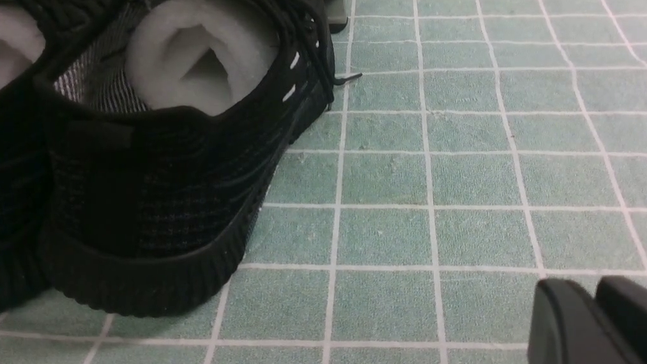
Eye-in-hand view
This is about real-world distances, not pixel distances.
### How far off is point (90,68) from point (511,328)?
20.9 centimetres

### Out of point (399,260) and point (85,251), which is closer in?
point (85,251)

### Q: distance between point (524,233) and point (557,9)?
22.0 centimetres

